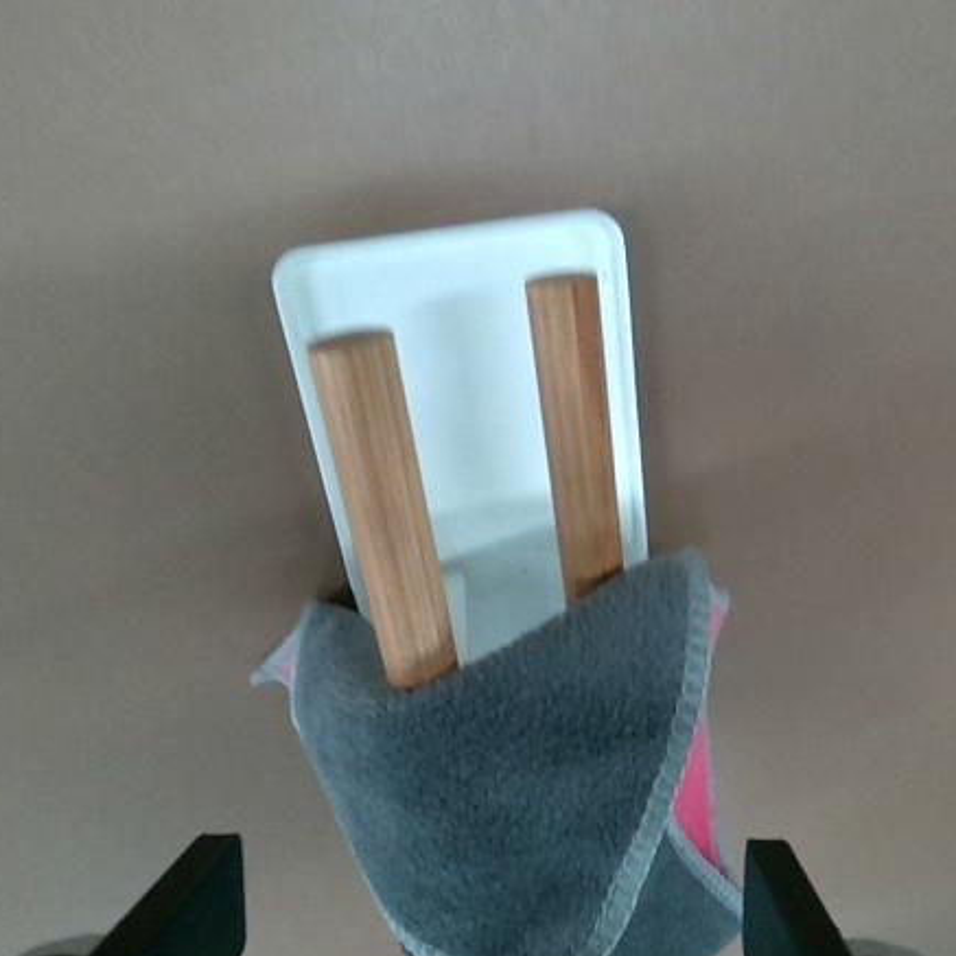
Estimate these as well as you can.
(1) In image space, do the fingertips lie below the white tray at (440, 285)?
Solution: yes
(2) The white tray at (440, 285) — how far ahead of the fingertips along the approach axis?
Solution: 4.2 in
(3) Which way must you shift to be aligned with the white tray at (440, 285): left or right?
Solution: left
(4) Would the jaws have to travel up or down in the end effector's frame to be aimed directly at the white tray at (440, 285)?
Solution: up
